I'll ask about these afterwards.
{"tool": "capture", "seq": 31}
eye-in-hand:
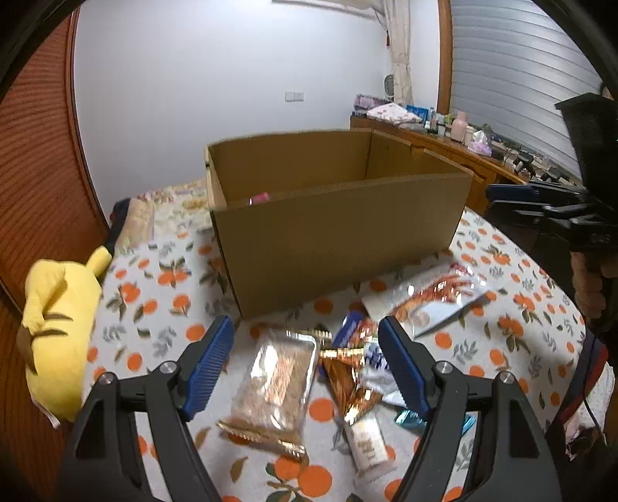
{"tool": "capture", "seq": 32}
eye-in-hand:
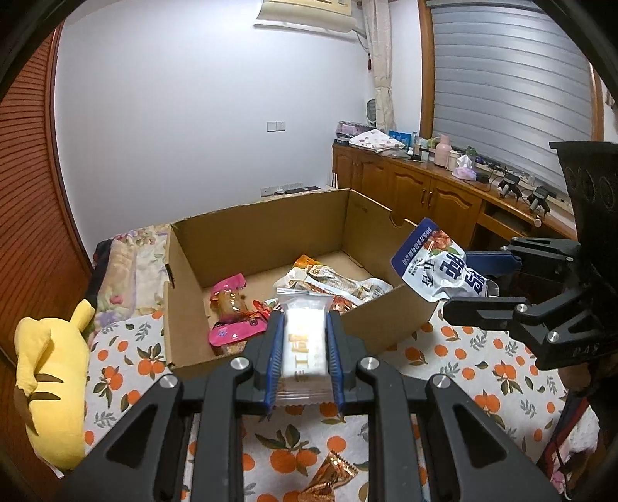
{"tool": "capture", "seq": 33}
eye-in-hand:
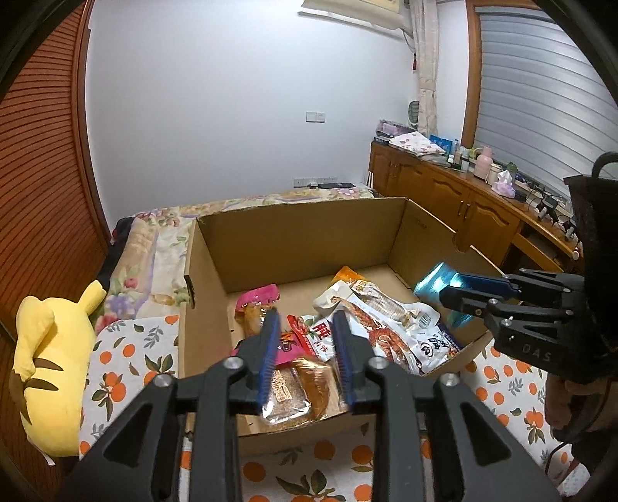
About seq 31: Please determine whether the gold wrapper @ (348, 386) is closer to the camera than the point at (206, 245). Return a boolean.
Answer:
True
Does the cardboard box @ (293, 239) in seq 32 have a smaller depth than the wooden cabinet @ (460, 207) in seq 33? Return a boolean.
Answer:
True
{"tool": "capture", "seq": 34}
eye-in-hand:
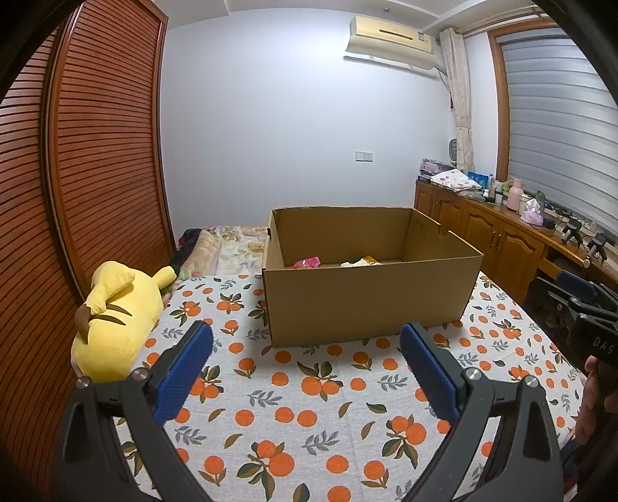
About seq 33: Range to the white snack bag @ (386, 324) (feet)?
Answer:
0.9 ft.
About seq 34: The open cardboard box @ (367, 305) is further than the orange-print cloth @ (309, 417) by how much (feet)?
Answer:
0.2 ft.
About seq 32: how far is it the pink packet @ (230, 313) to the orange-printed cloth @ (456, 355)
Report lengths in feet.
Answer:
1.0 ft.
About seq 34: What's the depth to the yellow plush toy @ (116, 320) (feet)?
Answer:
1.3 ft.
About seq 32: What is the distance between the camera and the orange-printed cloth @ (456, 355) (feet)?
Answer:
0.8 ft.
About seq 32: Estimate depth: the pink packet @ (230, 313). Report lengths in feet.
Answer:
0.9 ft.
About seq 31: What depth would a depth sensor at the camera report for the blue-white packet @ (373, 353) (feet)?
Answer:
0.6 ft.
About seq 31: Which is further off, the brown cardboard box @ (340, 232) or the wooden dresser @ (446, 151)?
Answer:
The wooden dresser.
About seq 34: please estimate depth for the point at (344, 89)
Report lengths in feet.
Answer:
5.7 ft.
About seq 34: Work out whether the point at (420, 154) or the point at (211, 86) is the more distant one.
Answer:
The point at (420, 154).
